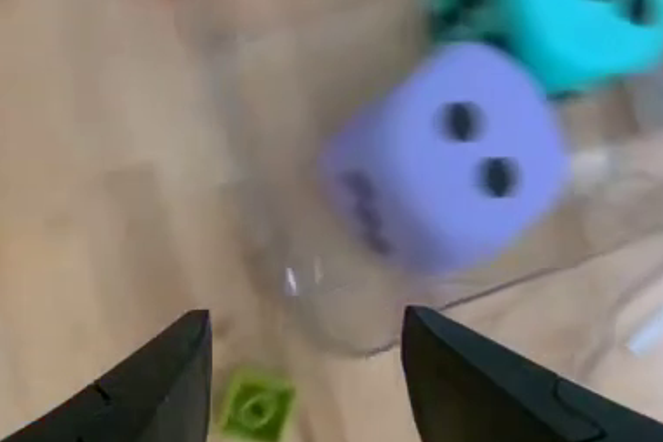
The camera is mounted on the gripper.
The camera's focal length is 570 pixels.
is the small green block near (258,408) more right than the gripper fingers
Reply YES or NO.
NO
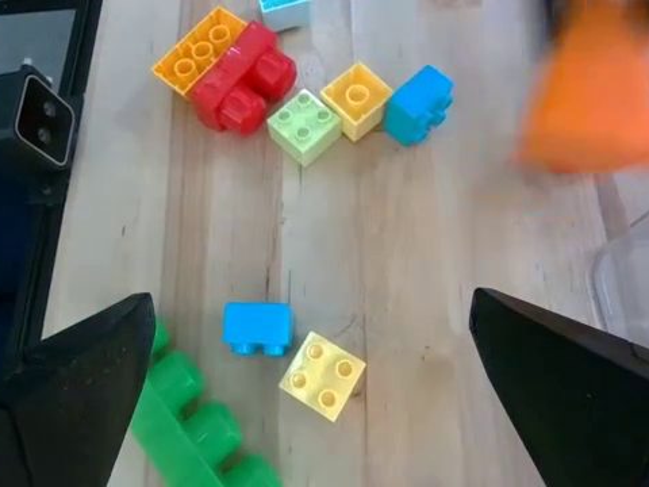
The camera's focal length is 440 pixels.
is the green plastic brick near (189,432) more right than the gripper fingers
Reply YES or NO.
NO
